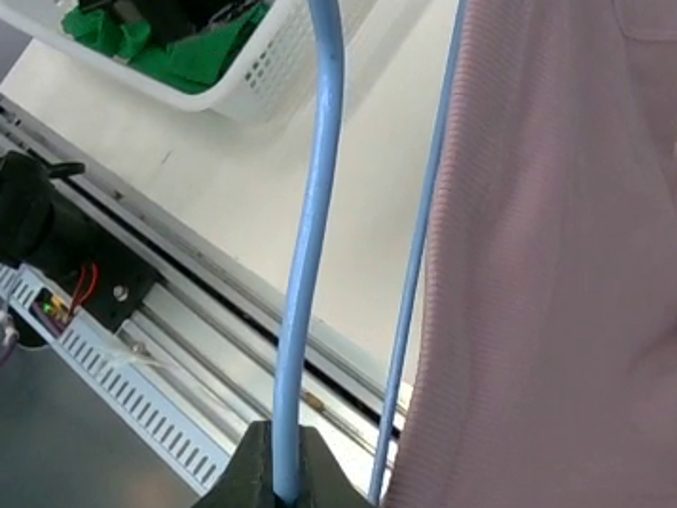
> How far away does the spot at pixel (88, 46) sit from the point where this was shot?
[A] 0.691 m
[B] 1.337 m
A
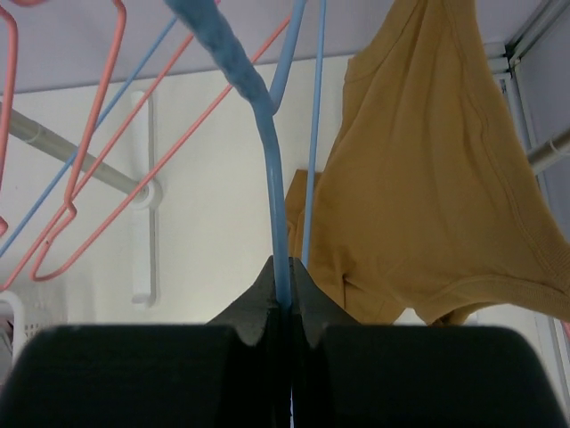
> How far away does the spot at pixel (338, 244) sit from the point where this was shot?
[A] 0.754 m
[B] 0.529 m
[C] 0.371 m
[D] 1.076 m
B
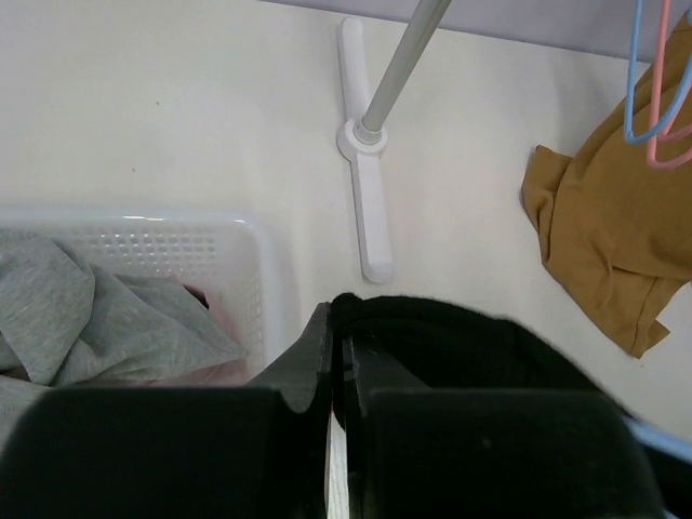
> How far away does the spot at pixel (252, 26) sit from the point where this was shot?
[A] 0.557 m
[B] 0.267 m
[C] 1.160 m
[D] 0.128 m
A
